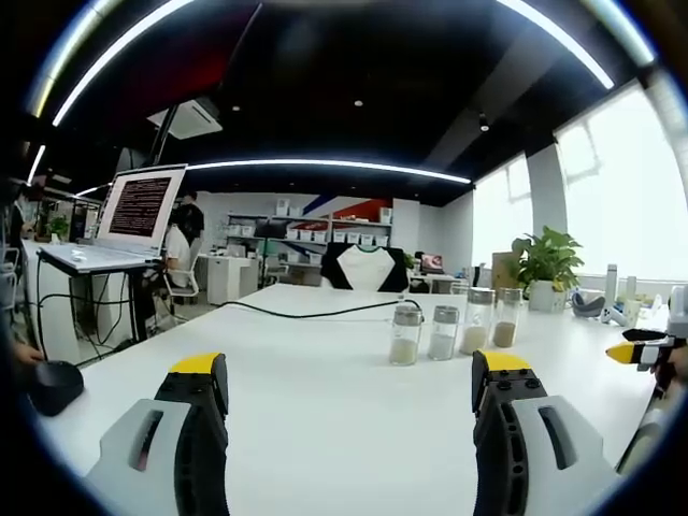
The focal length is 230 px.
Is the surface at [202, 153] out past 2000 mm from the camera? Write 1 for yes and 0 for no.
1
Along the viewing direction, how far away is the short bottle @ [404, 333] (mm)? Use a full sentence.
Seen from the camera, the short bottle @ [404, 333] lies at a depth of 319 mm.
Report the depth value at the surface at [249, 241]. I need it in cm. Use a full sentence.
Seen from the camera, the surface at [249, 241] lies at a depth of 500.1 cm.
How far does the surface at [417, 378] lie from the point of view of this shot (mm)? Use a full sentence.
The camera sees the surface at [417, 378] at a depth of 277 mm.
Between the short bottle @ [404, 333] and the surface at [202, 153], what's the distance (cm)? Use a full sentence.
A straight line from the short bottle @ [404, 333] to the surface at [202, 153] would be 471.3 cm long.
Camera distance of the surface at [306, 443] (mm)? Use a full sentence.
Relative to the camera, the surface at [306, 443] sits at a depth of 143 mm.
